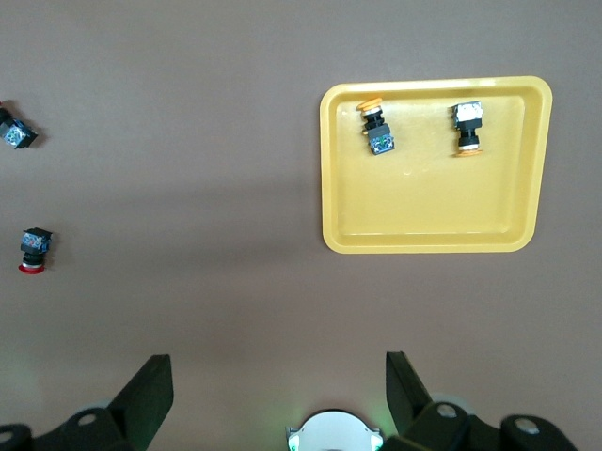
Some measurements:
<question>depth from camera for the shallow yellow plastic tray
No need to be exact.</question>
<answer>Somewhere near 0.59 m.</answer>
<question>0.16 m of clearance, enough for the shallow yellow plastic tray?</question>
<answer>No.</answer>
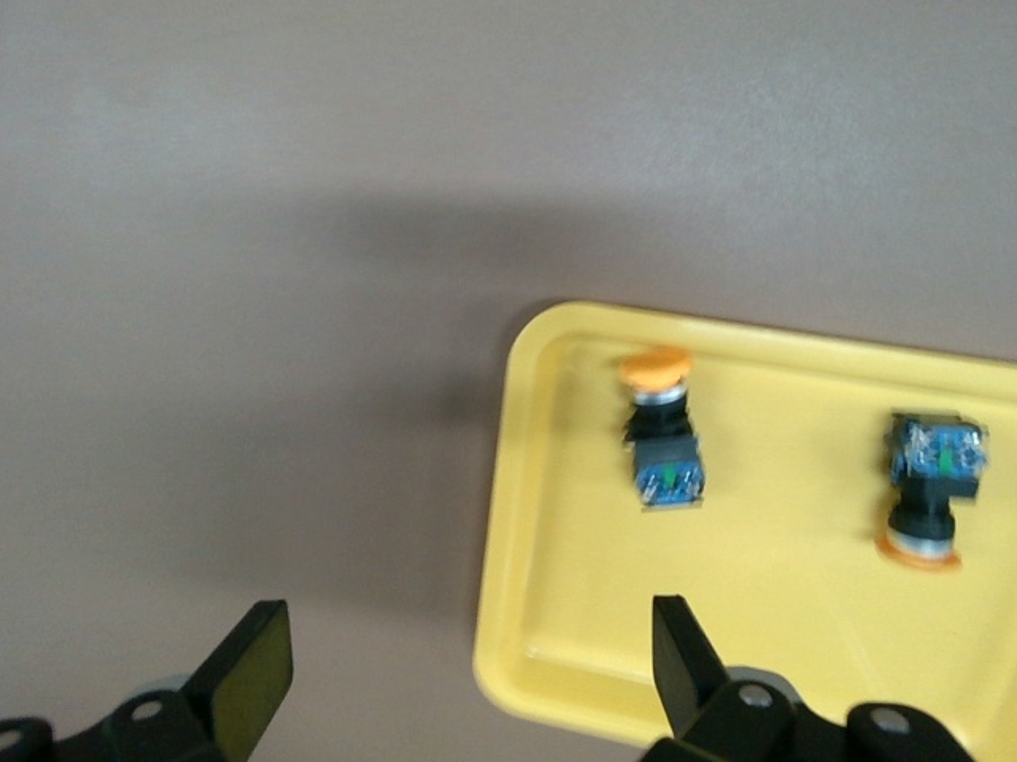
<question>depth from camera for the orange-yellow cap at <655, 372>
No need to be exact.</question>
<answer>Somewhere near 0.31 m.</answer>
